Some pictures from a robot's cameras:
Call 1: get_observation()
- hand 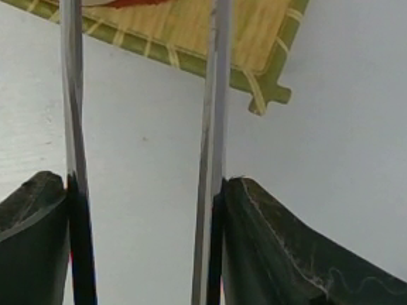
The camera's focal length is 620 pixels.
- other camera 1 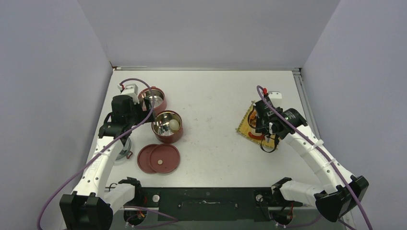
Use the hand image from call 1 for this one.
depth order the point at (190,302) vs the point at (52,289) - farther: The point at (190,302).
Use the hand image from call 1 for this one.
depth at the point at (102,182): 34 cm.
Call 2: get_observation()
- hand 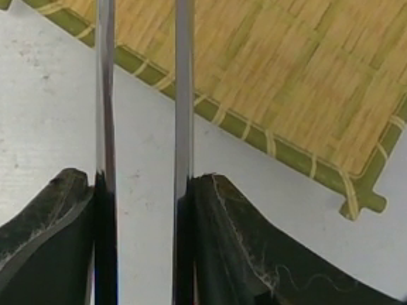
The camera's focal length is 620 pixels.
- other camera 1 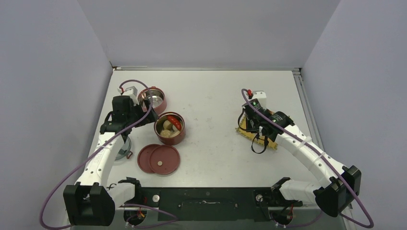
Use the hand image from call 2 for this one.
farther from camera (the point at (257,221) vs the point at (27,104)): The point at (27,104).
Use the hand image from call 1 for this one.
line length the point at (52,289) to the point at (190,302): 26 cm.
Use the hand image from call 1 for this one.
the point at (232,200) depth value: 12 cm.
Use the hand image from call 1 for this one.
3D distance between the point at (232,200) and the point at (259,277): 3 cm.
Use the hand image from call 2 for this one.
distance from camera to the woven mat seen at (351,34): 32 cm.
